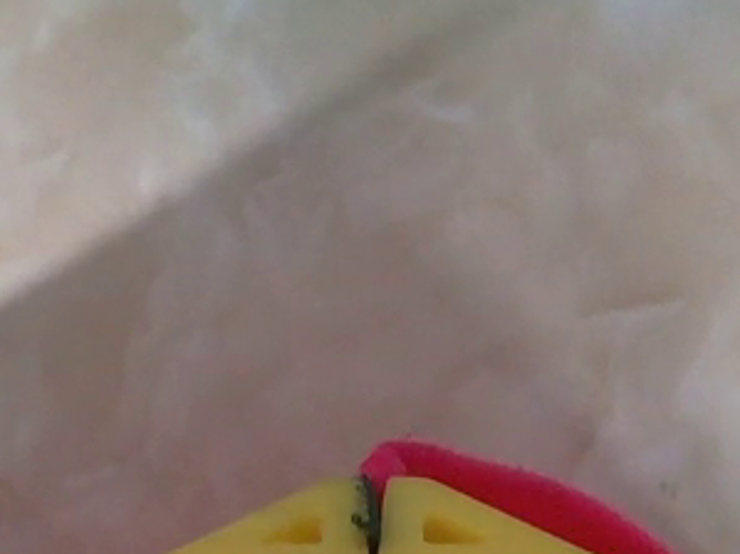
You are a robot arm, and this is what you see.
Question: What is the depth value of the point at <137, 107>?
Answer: About 24.0 centimeters.

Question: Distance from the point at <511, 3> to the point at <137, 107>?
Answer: About 9.5 centimeters.

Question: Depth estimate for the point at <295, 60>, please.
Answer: About 23.2 centimeters.

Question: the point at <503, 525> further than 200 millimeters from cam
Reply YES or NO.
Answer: NO.

